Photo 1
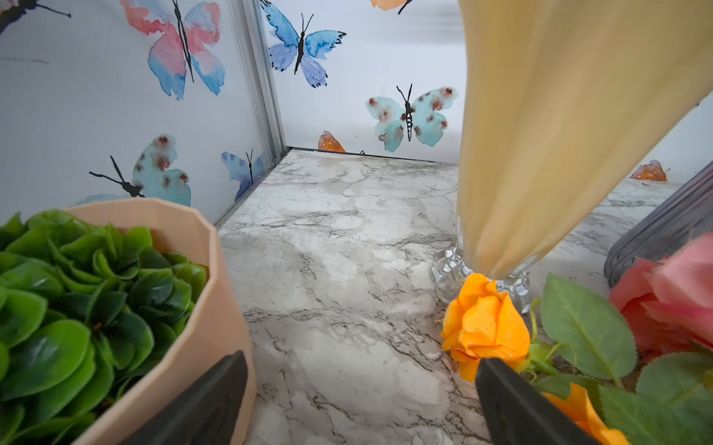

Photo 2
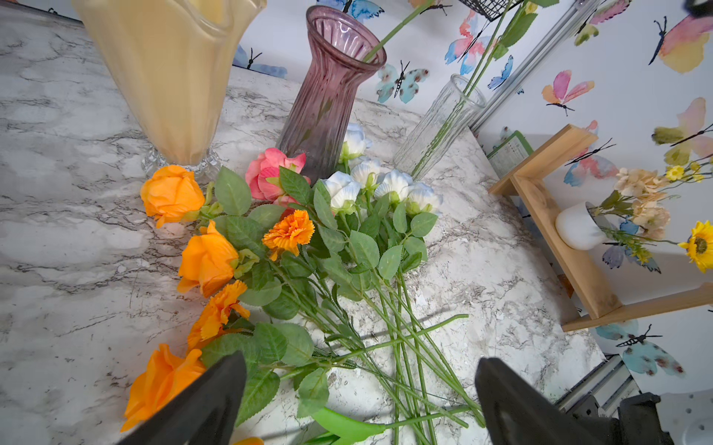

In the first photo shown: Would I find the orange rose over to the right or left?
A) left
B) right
B
